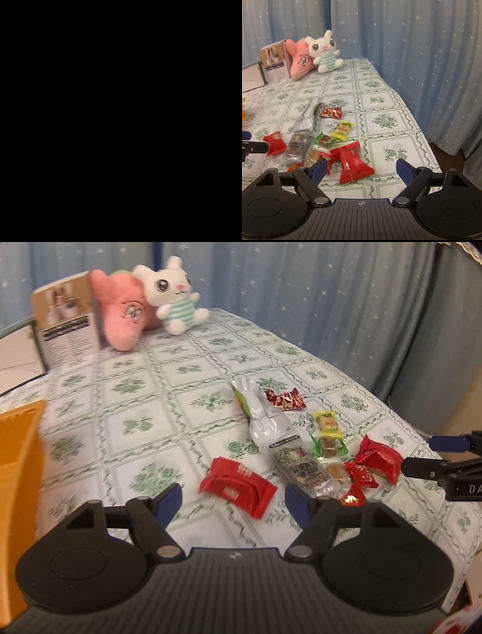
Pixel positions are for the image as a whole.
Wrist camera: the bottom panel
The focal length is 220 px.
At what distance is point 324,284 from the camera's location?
69.8 centimetres

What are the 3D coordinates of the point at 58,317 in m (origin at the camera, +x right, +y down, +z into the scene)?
(-0.355, -0.232, 0.300)

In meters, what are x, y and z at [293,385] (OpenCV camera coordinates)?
(0.092, -0.074, 0.340)

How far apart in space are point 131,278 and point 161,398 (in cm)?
32.3

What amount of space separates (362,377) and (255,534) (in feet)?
3.656

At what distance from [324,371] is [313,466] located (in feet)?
0.810

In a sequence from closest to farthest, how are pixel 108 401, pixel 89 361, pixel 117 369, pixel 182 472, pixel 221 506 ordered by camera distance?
1. pixel 221 506
2. pixel 182 472
3. pixel 108 401
4. pixel 117 369
5. pixel 89 361

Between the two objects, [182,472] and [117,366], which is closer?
[182,472]

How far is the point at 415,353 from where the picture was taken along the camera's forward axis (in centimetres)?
80.7

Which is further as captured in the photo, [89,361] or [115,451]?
[89,361]

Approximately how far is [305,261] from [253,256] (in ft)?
0.630

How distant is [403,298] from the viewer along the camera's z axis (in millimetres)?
678

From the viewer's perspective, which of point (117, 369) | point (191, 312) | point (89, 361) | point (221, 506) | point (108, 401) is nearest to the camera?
point (221, 506)

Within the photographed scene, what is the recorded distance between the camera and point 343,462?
8.98 inches

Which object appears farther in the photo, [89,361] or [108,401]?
[89,361]

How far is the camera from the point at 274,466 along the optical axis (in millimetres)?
220

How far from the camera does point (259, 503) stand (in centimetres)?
18.4

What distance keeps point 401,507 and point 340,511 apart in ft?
0.611

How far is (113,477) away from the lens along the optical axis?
7.93 inches

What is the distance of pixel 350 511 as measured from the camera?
83mm

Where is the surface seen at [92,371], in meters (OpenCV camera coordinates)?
(-0.257, -0.111, 0.339)

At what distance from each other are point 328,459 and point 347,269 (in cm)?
89.7

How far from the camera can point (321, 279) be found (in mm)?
682
